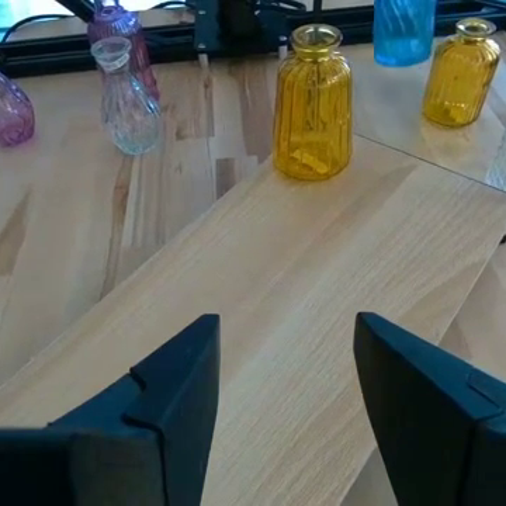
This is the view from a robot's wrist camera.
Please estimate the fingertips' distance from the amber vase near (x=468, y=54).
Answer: 444 millimetres
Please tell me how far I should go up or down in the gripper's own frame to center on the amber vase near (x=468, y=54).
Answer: up by 82 millimetres
